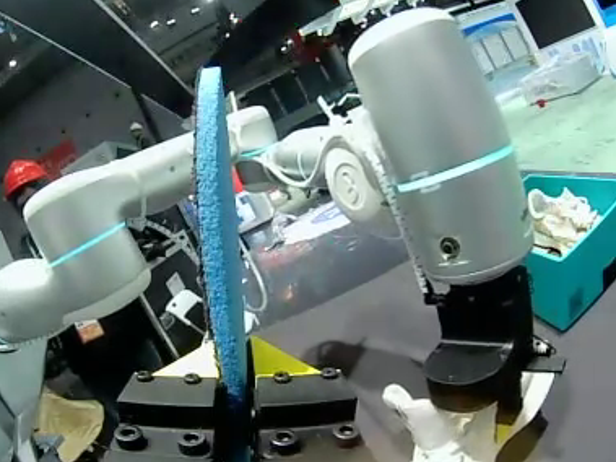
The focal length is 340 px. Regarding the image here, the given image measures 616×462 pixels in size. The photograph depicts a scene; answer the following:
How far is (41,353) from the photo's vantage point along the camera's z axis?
1.475 ft

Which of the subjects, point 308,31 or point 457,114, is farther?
point 308,31

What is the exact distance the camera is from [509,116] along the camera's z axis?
217.57 inches

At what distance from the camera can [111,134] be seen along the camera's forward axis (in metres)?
6.211

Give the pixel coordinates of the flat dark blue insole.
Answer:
[215, 215]

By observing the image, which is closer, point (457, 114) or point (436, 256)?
point (457, 114)

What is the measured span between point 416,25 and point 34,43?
7.331 metres

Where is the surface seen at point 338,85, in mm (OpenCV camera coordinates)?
(836, -3395, 7642)

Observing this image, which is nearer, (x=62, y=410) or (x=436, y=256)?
(x=436, y=256)

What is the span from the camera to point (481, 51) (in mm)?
6623

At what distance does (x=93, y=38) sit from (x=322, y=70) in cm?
513.7

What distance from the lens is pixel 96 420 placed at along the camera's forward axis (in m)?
1.602

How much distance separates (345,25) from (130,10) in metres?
5.188

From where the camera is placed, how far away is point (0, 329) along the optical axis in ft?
1.096

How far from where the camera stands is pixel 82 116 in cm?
591.5

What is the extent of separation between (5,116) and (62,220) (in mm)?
8324

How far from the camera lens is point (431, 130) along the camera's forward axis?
8.05 inches

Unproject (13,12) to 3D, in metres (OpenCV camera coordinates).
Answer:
(-4.608, -3.664, 3.205)
